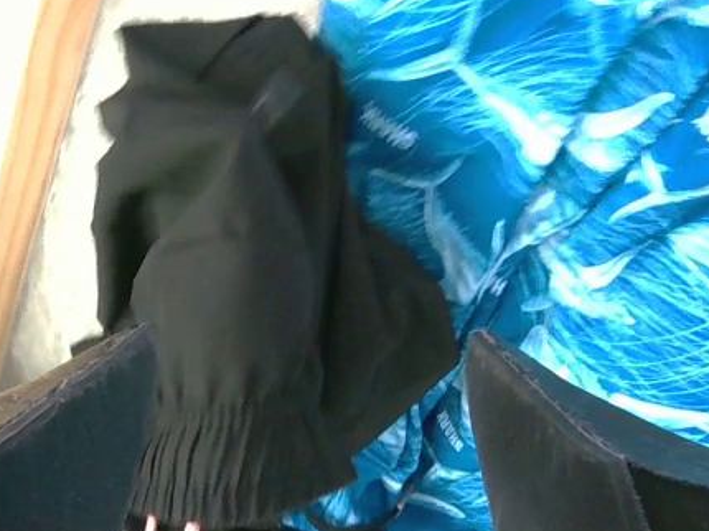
Measured in 3D, the distance from pixel 200,233 to pixel 624,474 is 0.174 meters.
Seen from the camera, pixel 200,233 lies at a depth of 0.220 meters.
The camera is separated from pixel 140,484 by 0.210 meters.
Of pixel 624,474 and pixel 315,411, the one with the larger depth is pixel 315,411.
